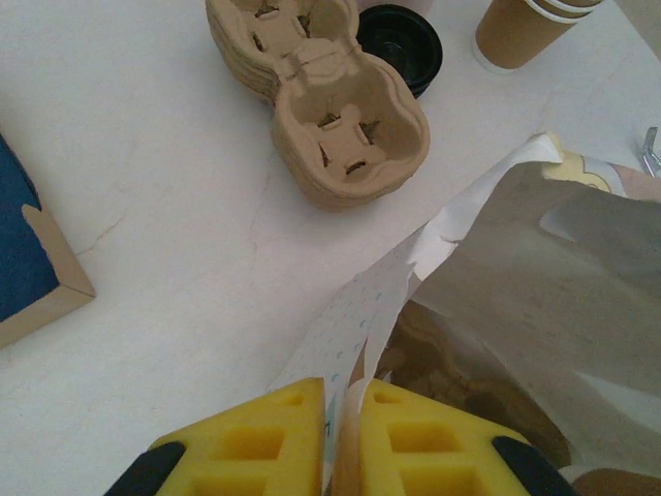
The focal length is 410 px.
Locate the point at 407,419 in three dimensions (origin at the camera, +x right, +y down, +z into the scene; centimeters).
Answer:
(1.3, 3.0, 7.1)

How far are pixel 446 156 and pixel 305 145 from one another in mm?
178

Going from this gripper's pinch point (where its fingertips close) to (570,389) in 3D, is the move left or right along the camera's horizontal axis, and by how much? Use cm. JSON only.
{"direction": "right", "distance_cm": 13.3}

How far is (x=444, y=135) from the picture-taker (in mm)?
407

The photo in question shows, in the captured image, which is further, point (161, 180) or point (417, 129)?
point (161, 180)

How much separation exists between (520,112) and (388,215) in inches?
7.91

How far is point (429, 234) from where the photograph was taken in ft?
0.303

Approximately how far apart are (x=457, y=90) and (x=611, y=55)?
0.747 ft

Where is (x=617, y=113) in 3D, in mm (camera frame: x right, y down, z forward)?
(332, -156, 466)

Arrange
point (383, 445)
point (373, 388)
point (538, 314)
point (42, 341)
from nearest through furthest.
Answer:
point (383, 445) → point (373, 388) → point (538, 314) → point (42, 341)

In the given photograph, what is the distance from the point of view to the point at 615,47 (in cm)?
49.2

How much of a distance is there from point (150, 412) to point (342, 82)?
0.287 m

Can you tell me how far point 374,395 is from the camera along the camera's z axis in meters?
0.081

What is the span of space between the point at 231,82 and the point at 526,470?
38.4cm

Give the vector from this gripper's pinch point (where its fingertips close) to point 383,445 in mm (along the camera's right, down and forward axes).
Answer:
(7, -4, -31)

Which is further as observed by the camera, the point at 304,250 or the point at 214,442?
the point at 304,250

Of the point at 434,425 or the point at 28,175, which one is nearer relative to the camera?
the point at 434,425

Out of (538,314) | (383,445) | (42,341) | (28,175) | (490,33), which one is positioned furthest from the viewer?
(490,33)

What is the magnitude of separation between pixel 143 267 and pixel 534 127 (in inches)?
16.21

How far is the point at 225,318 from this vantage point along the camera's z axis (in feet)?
1.057

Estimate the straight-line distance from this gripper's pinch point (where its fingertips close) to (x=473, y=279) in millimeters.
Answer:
139

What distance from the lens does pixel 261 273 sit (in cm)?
33.7

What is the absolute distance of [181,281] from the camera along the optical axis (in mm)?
322

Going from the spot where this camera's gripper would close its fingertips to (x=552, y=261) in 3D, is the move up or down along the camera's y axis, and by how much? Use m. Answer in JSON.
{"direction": "up", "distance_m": 0.029}

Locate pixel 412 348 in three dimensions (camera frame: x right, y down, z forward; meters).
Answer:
(0.060, 0.075, 0.301)

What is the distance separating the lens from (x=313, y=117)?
32.4cm

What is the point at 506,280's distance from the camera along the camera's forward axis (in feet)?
0.640
